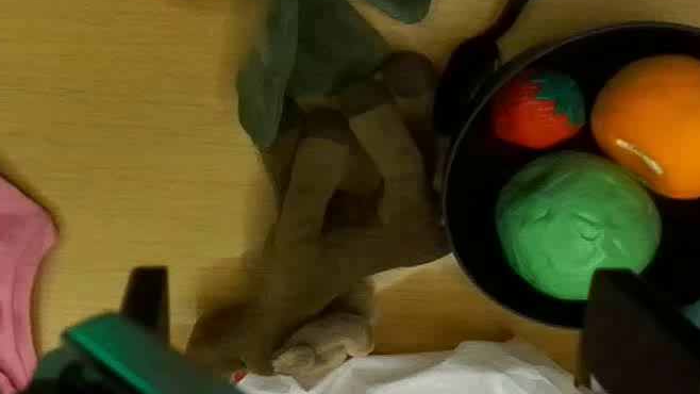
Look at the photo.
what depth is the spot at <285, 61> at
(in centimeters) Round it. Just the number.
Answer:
39
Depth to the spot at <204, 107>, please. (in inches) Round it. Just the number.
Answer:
18
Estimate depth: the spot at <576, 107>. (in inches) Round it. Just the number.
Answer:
17
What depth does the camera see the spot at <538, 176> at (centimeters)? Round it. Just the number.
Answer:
44
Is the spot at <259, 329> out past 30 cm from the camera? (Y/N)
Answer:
Y
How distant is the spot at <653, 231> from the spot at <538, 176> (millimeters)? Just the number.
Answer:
63
